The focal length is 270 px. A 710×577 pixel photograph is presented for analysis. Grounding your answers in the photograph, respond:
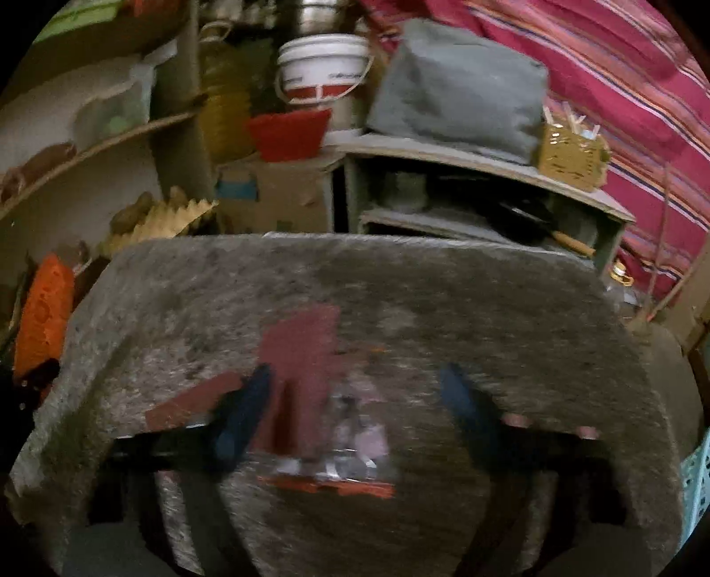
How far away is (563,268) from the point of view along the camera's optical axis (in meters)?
0.275

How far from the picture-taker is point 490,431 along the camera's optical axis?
0.080 m

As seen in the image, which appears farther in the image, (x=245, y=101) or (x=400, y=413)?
(x=245, y=101)

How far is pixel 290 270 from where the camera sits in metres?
0.275

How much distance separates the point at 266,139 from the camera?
57.5 centimetres

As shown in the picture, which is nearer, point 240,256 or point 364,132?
point 240,256

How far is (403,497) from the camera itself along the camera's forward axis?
4.79 inches

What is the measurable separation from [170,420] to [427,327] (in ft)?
0.690

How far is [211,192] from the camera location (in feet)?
2.078

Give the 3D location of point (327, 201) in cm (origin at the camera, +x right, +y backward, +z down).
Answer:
(-6.3, -56.8, -19.6)

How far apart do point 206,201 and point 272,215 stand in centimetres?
21.6

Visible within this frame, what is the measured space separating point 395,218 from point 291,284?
523mm

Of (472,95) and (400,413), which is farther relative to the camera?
(472,95)

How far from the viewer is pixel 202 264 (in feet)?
0.934

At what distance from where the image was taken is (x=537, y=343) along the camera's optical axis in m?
0.198

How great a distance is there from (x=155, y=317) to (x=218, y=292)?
0.078 meters

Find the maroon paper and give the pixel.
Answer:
(306, 355)

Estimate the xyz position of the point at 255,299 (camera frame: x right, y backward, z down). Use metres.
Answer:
(-0.096, -0.247, 0.007)
